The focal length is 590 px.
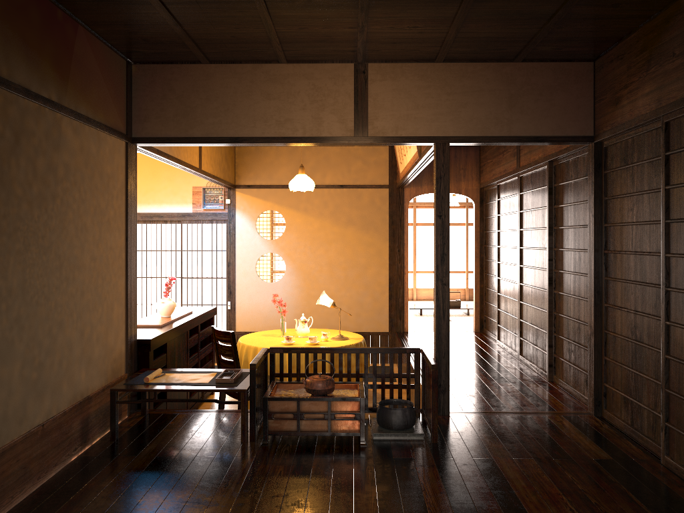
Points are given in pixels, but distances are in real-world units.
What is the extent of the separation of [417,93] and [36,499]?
11.3ft

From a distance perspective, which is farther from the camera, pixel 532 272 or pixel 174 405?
pixel 532 272

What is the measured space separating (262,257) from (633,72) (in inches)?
331

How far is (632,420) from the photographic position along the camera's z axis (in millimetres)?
3888

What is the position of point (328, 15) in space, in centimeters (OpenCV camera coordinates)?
(-8, -131, 348)

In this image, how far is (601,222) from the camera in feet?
14.2

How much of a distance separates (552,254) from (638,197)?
162 cm

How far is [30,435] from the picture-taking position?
9.89ft

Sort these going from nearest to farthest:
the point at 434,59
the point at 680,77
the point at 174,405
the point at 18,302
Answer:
the point at 18,302 → the point at 680,77 → the point at 434,59 → the point at 174,405

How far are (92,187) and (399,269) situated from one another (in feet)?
16.8

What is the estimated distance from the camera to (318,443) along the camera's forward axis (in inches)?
147

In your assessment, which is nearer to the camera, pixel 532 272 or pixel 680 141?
pixel 680 141

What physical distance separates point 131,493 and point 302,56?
300 centimetres

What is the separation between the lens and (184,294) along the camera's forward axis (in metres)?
10.2

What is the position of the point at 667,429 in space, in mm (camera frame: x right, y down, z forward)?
(1852, 1083, 3367)

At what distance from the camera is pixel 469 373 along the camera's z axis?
225 inches

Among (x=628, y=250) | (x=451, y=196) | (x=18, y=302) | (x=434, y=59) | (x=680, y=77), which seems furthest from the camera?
(x=451, y=196)

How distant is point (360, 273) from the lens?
826 centimetres

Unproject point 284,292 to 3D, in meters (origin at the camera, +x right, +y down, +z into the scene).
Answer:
(-0.81, 0.75, 8.28)

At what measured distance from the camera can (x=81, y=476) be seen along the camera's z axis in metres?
3.22

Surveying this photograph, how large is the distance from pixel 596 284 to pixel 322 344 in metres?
2.65

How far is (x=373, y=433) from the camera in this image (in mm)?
3821
